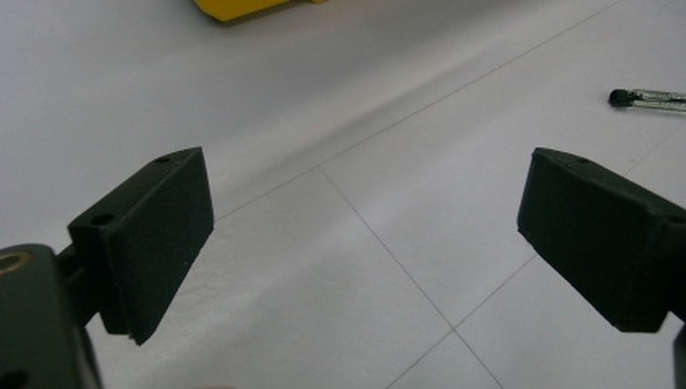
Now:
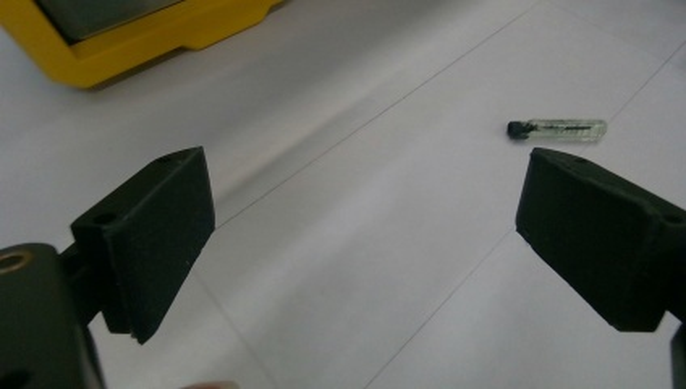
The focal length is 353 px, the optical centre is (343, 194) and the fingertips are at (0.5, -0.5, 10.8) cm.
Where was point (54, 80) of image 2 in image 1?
[201, 8]
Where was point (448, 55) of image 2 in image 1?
[551, 30]
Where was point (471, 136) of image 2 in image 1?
[576, 100]
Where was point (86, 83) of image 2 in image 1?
[224, 17]
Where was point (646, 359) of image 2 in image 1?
out of view
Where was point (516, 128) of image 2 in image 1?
[620, 96]
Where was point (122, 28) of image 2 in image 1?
out of view
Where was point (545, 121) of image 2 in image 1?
[650, 92]
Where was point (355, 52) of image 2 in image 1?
[462, 19]
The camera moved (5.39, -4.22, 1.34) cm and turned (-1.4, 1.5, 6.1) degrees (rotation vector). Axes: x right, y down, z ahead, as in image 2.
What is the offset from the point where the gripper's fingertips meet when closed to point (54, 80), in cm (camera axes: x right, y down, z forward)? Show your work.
In image 1: (201, 8)
Lens distortion: small
With the camera's turn undone = (201, 8) rotated by (1.4, -1.5, -6.1) degrees = (168, 12)
Disparity in x = 168 - 54 = 114 px
Pixels from centre = 168 - 343 = -175 px
Depth = (focal length * move right - pixels from centre * move ahead) / disparity = (353 * 5.39 - (-175) * 1.34) / 114 = (1902.67 - (-234.5)) / 114 = 2137.17 / 114 = 18.7 cm
Right of the camera: about -15.5 cm
Down from the camera: about -6.1 cm
From the fingertips = (right, down, depth) - fingertips = (-15.5, -6.1, 18.7) - (0.5, -0.5, 10.8) = (-16.0, -5.6, 7.9) cm
Between the fingers? no
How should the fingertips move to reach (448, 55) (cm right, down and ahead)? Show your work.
In image 1: (551, 30)
Lens distortion: small
With the camera's turn undone = (551, 30) rotated by (1.4, -1.5, -6.1) degrees = (522, 1)
Disparity in x = 522 - 448 = 74 px
Pixels from centre = 522 - 343 = 179 px
Depth = (focal length * move right - pixels from centre * move ahead) / disparity = (353 * 5.39 - 179 * 1.34) / 74 = (1902.67 - 239.86) / 74 = 1662.81 / 74 = 22.5 cm
Right of the camera: about 6.8 cm
Down from the camera: about -8.9 cm
From the fingertips = (right, down, depth) - fingertips = (6.8, -8.9, 22.5) - (0.5, -0.5, 10.8) = (6.3, -8.4, 11.7) cm
Between the fingers? no
